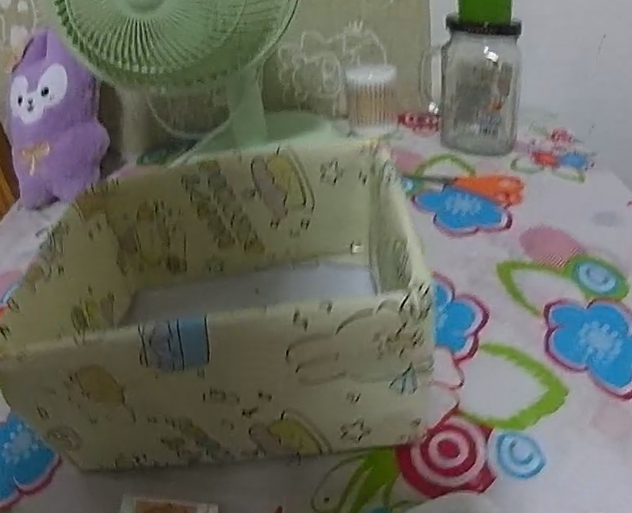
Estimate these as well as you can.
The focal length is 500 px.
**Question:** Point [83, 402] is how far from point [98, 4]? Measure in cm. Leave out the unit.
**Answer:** 30.9

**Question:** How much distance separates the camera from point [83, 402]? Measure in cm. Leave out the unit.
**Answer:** 19.4

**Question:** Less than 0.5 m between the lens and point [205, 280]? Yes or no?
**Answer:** yes

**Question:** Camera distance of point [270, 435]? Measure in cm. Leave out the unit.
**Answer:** 21.1

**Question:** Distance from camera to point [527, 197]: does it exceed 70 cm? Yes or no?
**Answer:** no

